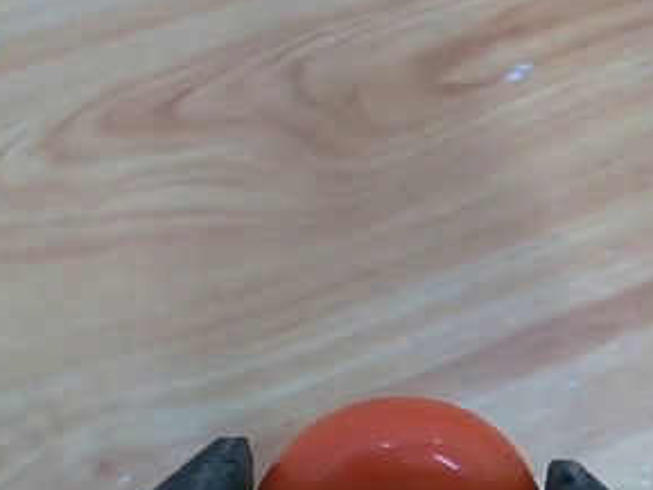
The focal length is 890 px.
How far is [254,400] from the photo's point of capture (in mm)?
267

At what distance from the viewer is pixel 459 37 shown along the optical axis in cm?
29.4

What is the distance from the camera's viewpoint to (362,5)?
0.29 metres

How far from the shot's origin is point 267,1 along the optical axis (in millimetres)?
292

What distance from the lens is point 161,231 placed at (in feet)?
0.90

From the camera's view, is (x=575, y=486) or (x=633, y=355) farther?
(x=633, y=355)

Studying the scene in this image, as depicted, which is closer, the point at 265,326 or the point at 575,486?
the point at 575,486

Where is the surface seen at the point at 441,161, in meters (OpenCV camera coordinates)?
(0.037, -0.026, 0.286)

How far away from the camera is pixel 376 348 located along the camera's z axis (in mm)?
273

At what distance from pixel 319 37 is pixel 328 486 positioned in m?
0.19

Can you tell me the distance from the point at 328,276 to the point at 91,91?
0.299 ft

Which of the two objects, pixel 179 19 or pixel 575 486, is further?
pixel 179 19

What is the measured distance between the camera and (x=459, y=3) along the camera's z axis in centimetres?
29.7

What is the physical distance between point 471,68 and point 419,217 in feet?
0.17

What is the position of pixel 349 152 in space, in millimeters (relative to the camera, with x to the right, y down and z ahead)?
(8, -28, 284)

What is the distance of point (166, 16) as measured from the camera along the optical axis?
0.947 feet

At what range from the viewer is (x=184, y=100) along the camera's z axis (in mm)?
284

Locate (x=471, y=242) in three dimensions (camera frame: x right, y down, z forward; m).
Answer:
(0.046, -0.001, 0.281)

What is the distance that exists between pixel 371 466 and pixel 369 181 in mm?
161

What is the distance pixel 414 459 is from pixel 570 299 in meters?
0.16

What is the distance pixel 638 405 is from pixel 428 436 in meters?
0.17
